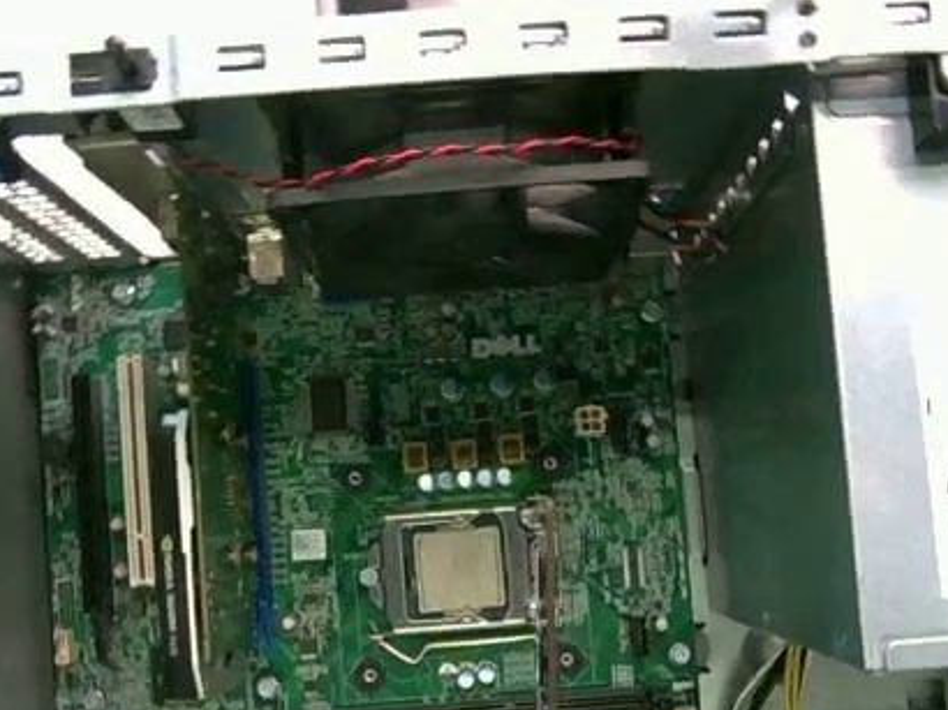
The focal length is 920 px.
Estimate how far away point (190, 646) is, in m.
0.28
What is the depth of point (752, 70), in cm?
20.5
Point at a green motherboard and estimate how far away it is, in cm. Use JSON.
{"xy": [294, 477], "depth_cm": 35.0}
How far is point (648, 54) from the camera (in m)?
0.20
